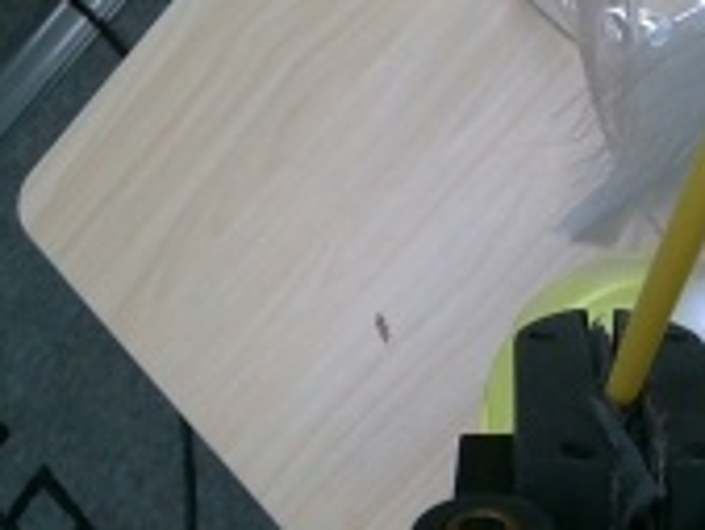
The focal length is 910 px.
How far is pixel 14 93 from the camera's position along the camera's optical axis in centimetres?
138.9

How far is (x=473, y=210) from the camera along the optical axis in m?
0.450

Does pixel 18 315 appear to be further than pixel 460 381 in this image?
Yes

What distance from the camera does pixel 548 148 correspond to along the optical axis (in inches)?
17.29

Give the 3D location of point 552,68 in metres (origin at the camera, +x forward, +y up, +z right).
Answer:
(0.443, 0.097, 0.099)

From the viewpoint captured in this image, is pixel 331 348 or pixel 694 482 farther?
pixel 331 348

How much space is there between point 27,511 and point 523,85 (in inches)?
42.46

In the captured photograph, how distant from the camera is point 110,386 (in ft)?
4.144

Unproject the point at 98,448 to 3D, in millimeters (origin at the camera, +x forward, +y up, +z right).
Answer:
(1260, -246, -330)

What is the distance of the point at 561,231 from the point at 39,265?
104.2 cm

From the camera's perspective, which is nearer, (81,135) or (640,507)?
(640,507)

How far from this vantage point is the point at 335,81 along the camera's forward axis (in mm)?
489

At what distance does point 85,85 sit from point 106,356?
37.5 centimetres

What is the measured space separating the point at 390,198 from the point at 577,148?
9.9 centimetres

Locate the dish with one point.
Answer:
(590, 285)

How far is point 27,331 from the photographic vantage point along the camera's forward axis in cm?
132.9

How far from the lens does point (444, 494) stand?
435 millimetres

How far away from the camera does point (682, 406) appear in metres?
0.093
